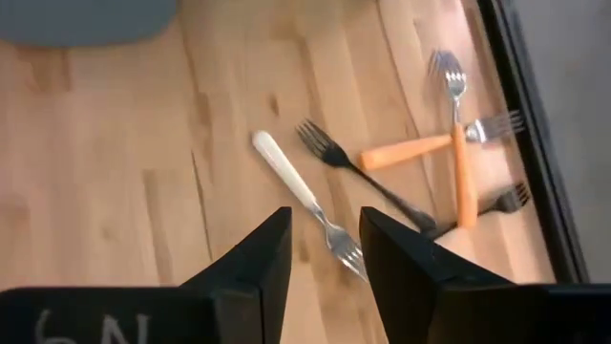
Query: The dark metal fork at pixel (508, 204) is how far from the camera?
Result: 33.7 centimetres or so.
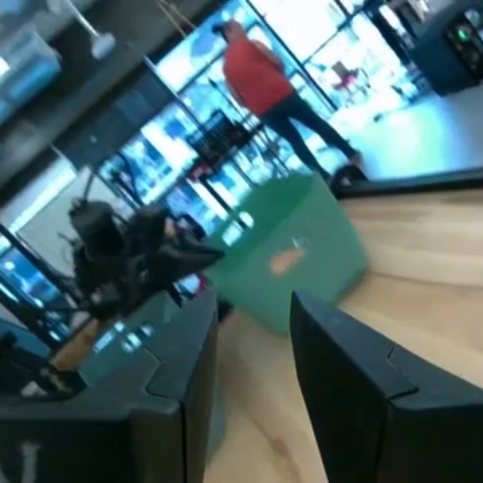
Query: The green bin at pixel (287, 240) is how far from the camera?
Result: 49.8 centimetres or so.
